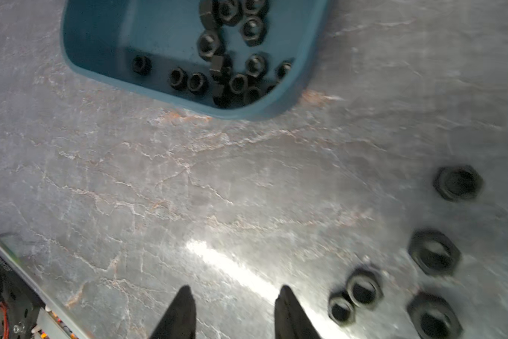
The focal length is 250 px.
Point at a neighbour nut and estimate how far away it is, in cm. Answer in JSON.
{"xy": [251, 26], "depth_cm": 22.5}
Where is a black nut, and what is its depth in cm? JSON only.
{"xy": [434, 320], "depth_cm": 15.5}
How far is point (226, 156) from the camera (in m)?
0.230
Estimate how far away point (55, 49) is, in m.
0.348
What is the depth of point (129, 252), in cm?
26.8
